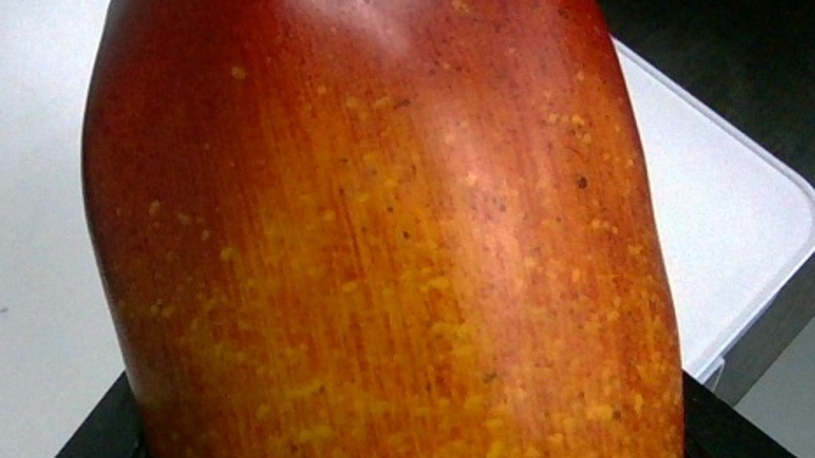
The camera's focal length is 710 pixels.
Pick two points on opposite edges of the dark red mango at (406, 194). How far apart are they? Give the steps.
True span ≈ 5.6 cm
Opposite edges: (96, 255), (640, 149)
Span in the image = √((640 - 96)² + (255 - 149)²) = 554 px
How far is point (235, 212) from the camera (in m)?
0.062
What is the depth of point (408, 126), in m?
0.061
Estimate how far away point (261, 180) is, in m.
0.062
